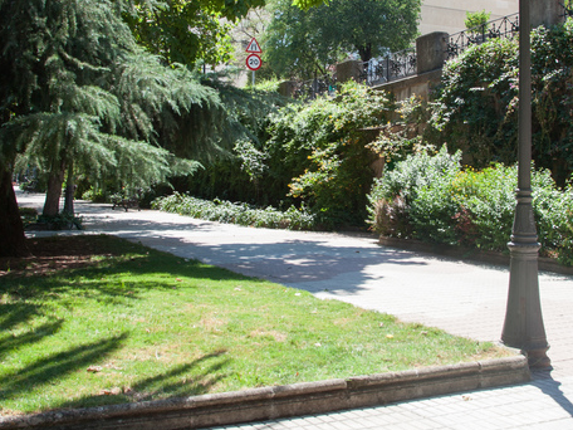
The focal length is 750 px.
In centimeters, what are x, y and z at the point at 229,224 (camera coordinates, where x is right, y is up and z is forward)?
(-178, -27, 2364)

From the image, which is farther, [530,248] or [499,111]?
[499,111]

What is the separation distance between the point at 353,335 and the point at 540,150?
896cm

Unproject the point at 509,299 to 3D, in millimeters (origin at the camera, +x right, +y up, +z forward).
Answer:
(2047, -770, 6870)

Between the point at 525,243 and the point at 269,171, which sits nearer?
the point at 525,243

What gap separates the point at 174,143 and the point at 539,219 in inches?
261

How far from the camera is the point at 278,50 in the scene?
40.1 m

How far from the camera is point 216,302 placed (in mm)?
9086

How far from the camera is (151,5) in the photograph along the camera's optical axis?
42.2 ft

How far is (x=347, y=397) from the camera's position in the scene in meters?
5.61

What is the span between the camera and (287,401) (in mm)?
5420

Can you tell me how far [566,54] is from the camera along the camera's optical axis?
1408 centimetres

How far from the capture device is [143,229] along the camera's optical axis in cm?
2116

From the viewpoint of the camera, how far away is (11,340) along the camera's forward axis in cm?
676

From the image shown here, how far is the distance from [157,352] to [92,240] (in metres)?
10.5

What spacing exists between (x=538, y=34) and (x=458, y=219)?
4.17 metres

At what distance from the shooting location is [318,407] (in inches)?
217

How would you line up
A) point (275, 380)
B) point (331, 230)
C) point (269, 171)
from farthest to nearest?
point (269, 171) → point (331, 230) → point (275, 380)

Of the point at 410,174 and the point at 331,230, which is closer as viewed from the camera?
the point at 410,174

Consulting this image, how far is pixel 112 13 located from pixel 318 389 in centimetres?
781

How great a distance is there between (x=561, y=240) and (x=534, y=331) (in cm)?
583

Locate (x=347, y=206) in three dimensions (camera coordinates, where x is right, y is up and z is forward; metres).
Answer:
(1.70, 0.24, 20.70)

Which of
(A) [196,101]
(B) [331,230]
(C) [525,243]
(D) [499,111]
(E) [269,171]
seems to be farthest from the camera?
(E) [269,171]
